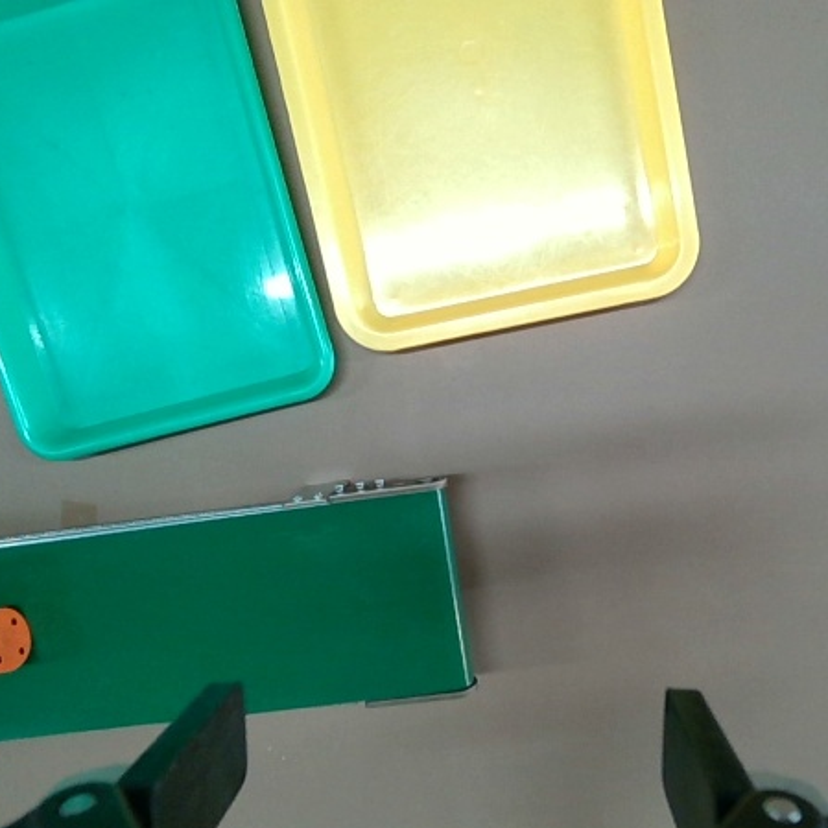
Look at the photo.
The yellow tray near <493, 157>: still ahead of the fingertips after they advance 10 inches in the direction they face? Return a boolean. True
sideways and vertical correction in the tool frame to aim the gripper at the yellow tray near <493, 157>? 0.1 inches to the right; 9.0 inches up
